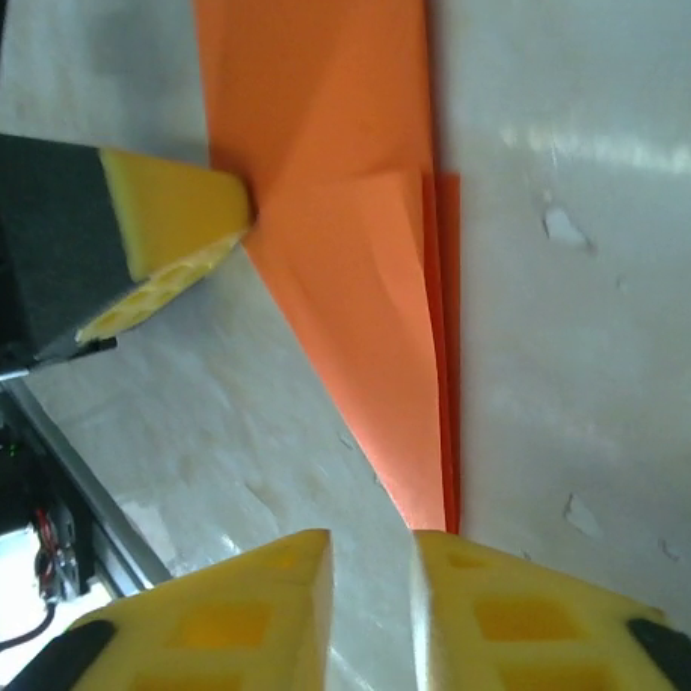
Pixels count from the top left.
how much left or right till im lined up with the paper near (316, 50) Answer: 1.3 centimetres to the left
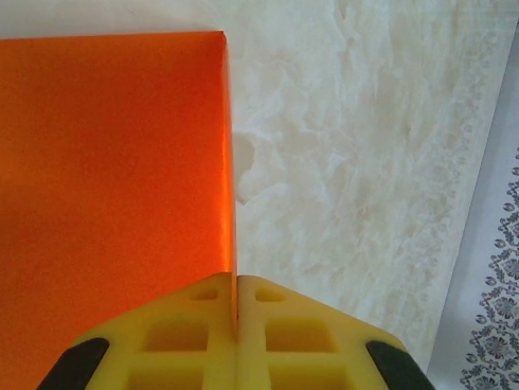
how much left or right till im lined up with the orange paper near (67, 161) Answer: 4.4 centimetres to the left
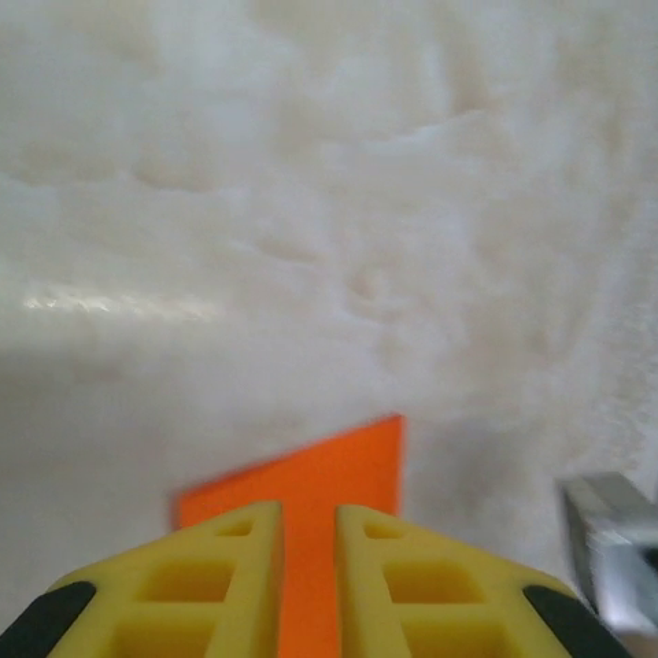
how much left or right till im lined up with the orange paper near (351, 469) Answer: 1.5 centimetres to the right
